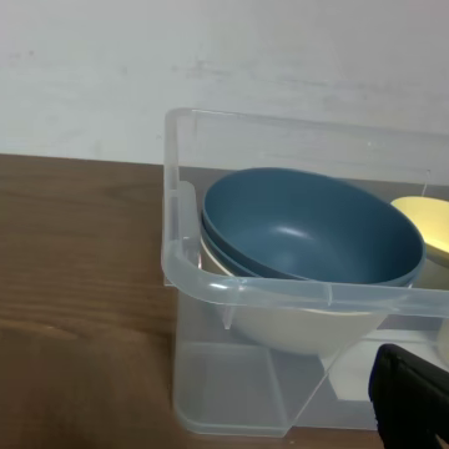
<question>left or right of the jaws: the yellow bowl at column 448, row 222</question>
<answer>right</answer>
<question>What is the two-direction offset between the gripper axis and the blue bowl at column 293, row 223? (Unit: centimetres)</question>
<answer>right: 11.7, then down: 9.4</answer>
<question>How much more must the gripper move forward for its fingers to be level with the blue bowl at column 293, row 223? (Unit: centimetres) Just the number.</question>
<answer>27.0</answer>
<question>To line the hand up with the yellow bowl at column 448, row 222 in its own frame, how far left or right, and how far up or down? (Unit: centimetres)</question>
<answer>right: 28.6, then down: 10.6</answer>
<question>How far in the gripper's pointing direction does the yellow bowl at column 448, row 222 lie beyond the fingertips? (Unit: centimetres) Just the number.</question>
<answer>30.0</answer>
